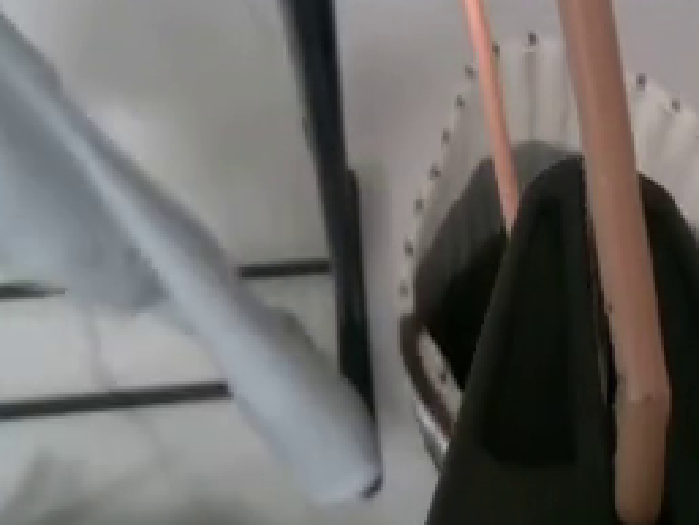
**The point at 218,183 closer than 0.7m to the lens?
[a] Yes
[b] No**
b

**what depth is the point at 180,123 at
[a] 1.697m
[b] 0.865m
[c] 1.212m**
c

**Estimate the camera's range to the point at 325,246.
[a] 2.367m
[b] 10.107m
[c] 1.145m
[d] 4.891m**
c

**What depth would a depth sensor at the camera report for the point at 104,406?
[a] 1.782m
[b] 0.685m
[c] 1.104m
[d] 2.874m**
c

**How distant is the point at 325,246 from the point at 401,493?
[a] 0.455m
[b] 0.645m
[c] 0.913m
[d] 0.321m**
d

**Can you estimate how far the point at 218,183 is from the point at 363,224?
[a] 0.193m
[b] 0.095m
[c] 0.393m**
a

